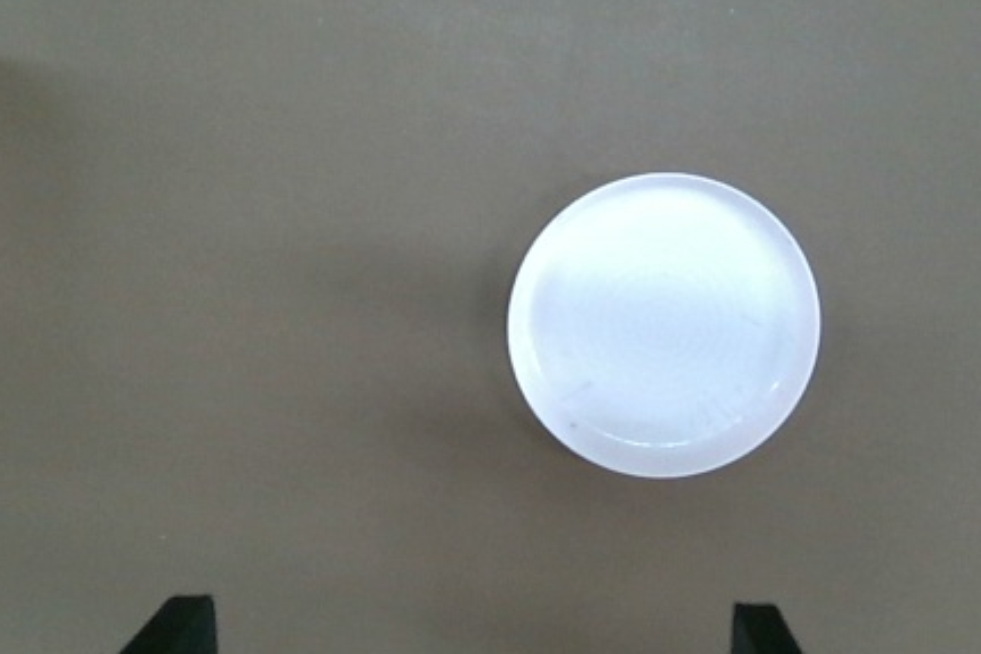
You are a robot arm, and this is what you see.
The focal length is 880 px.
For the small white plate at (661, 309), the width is 18.5 centimetres.
